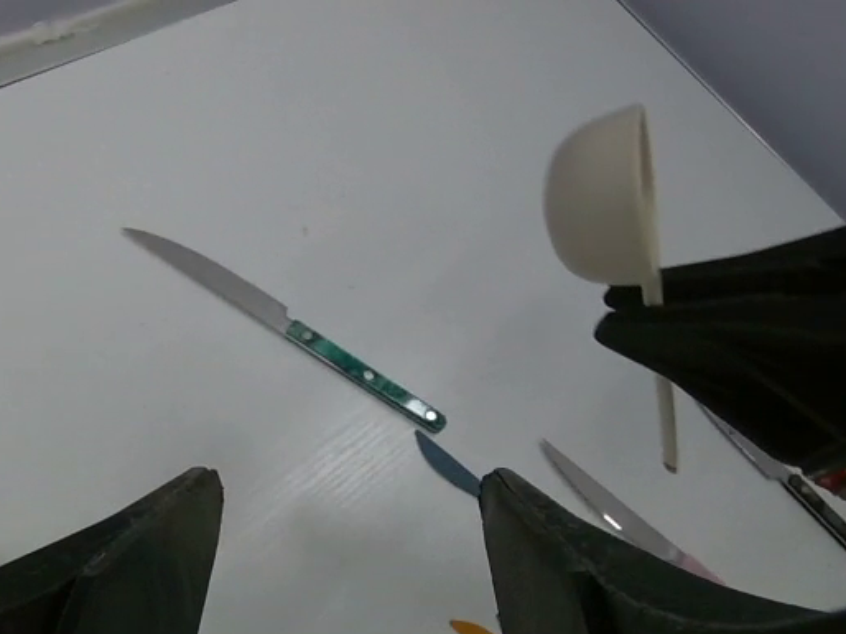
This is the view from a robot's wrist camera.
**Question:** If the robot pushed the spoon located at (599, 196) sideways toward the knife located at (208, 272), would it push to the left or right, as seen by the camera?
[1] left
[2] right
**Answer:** [1]

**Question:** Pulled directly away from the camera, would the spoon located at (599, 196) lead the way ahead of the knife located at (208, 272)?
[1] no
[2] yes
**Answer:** [1]

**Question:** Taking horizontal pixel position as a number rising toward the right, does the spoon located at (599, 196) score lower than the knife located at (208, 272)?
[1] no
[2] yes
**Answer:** [1]

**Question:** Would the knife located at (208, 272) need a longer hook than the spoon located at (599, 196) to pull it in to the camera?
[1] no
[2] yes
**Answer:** [2]

